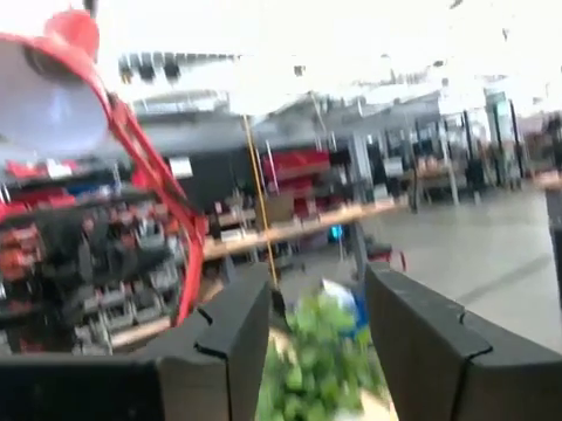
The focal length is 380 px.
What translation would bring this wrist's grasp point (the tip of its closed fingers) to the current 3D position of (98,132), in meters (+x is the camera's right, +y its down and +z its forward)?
(-0.175, -0.089, 0.232)

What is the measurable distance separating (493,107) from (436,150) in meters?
0.860

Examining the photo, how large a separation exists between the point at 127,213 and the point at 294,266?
2.464 meters

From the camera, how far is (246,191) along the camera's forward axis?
4.105 m

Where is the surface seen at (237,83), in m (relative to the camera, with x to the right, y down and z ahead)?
(-0.484, -1.398, 4.176)

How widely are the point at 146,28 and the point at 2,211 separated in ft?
6.467

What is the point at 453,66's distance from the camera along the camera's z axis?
449.0cm

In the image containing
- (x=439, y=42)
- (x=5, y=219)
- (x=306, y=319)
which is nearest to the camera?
(x=306, y=319)

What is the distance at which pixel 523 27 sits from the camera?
163.36 inches

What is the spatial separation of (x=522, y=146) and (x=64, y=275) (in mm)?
5346

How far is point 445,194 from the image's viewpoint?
194.66 inches

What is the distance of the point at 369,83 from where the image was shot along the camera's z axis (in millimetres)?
4712

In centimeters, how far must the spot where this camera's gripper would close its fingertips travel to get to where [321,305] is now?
22.9

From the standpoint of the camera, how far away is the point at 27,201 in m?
3.230

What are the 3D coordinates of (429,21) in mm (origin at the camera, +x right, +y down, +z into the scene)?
(1585, -2024, 4045)

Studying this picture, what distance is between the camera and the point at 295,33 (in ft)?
12.310

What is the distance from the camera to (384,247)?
129.49 inches

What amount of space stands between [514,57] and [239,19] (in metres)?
3.197

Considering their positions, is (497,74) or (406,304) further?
(497,74)

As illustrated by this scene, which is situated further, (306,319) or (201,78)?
(201,78)

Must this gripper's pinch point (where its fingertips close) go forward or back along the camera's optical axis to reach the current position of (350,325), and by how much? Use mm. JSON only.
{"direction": "forward", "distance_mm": 197}

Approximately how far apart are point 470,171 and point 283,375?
5.226 metres

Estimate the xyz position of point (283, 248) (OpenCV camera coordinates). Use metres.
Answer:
(0.031, 0.412, 4.107)

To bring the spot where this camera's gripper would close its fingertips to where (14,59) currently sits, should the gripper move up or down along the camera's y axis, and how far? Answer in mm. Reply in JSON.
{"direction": "up", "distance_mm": 144}

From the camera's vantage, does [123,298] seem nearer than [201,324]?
No

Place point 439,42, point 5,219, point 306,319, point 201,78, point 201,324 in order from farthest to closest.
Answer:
point 439,42
point 201,78
point 5,219
point 306,319
point 201,324

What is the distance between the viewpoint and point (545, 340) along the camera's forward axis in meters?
1.959
